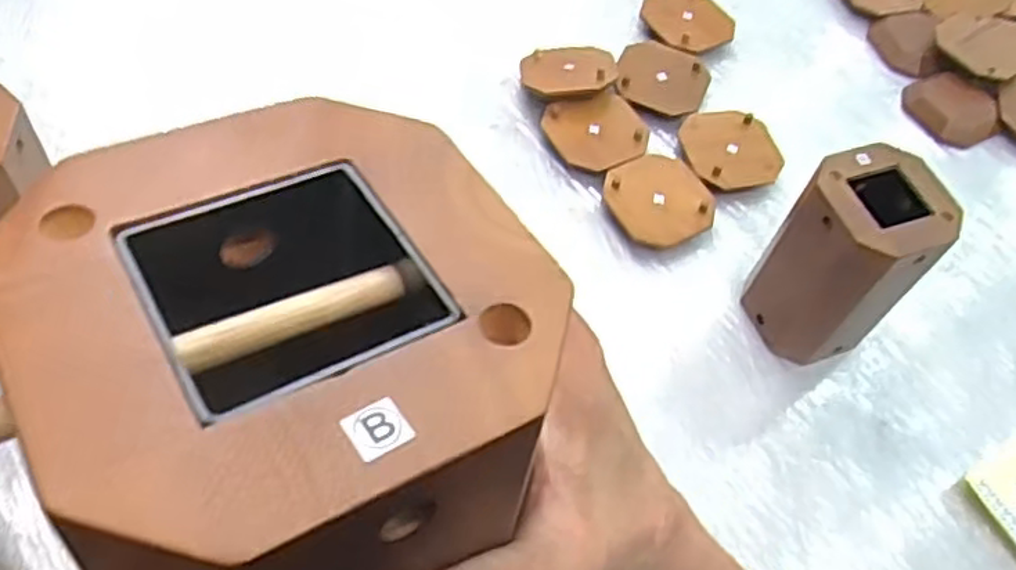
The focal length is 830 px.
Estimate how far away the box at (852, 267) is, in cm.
68.0
